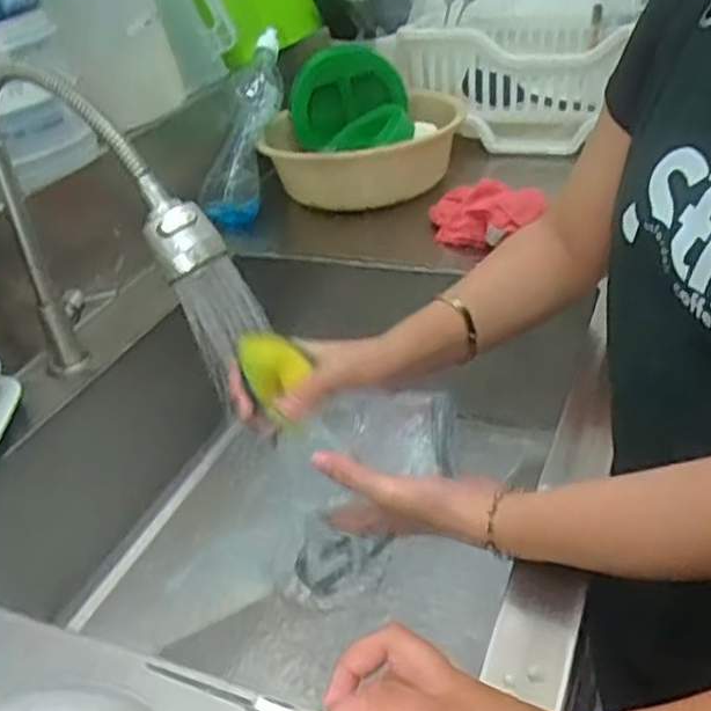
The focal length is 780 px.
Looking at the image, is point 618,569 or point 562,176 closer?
point 618,569

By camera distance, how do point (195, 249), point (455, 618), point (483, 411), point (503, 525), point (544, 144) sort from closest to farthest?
1. point (503, 525)
2. point (195, 249)
3. point (455, 618)
4. point (483, 411)
5. point (544, 144)

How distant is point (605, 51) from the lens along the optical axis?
1021mm

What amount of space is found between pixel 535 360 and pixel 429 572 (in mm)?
295

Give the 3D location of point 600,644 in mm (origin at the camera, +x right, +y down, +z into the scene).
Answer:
(210, 248, 668)

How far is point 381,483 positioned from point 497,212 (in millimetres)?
456

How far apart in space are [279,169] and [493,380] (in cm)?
37.9

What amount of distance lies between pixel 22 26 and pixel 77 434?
0.436m

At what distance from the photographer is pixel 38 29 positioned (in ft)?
2.446

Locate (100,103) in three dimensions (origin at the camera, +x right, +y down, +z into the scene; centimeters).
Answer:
(-27.6, -27.2, 84.7)

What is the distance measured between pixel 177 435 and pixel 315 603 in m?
0.288

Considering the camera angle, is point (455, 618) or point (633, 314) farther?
point (455, 618)

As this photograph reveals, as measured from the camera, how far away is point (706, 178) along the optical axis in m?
0.462

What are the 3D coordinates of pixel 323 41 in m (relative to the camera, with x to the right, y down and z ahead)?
(-0.045, -0.442, 1.095)

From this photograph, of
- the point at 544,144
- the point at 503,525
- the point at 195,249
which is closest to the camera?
the point at 503,525

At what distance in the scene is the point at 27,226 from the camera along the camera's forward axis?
2.261ft

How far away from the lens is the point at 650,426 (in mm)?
518

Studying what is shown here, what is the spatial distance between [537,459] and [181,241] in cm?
49.9

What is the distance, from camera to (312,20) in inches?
42.80

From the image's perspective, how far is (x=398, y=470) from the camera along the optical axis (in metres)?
0.533

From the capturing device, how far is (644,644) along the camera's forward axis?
2.152ft

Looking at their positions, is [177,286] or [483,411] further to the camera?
[483,411]

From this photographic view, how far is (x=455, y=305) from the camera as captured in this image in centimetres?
62.6
